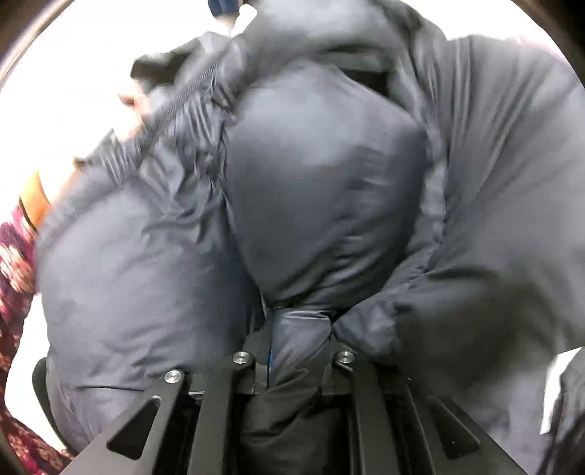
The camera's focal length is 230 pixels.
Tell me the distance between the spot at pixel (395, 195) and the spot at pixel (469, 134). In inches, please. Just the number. 2.5
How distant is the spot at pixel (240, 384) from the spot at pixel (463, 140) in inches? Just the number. 6.0
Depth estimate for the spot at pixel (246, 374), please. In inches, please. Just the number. 2.7
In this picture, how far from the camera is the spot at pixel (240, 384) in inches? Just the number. 2.5
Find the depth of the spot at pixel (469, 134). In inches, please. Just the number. 3.3
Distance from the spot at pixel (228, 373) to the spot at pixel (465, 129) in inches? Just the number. 6.4
